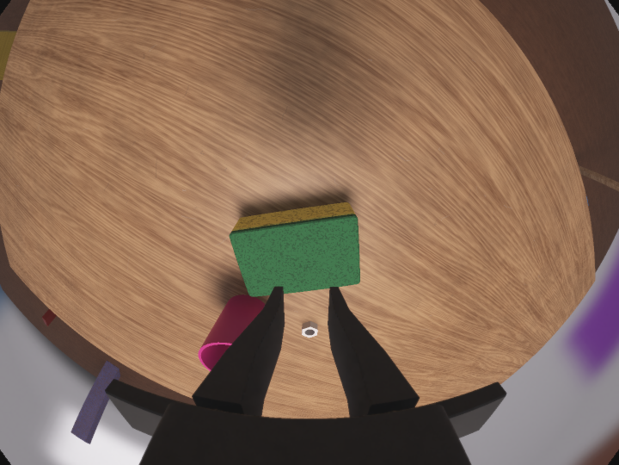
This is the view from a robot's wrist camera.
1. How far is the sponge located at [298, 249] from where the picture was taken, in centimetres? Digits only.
19.3
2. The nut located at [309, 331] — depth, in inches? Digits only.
11.2
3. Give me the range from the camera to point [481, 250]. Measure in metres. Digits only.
0.245
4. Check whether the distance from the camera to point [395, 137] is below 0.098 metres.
no
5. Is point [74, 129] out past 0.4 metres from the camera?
no
